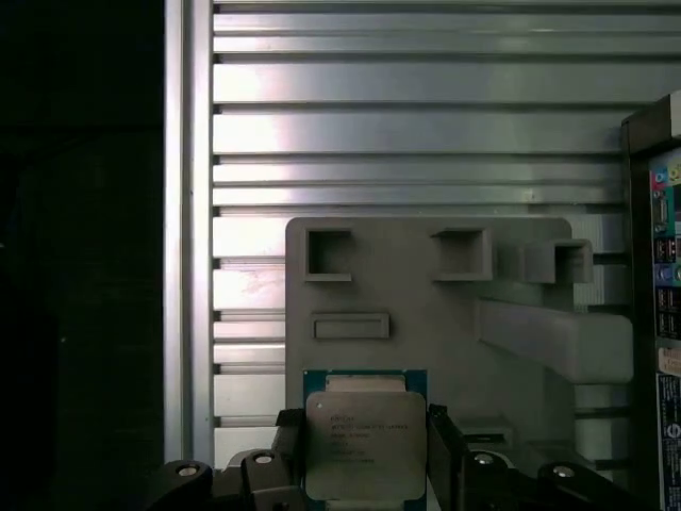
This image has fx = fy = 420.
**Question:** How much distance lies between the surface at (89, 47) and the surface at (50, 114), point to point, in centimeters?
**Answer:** About 21.6 centimeters, straight-line.

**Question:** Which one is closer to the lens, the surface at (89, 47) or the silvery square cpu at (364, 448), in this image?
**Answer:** The silvery square cpu at (364, 448) is closer.

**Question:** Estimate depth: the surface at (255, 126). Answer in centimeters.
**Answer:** Roughly 32.6 centimeters.

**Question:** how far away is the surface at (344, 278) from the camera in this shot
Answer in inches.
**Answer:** 11.0 inches, roughly.

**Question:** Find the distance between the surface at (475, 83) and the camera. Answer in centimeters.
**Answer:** Around 33.1 centimeters.

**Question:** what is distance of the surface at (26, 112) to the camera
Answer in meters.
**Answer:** Estimated at 1.151 meters.

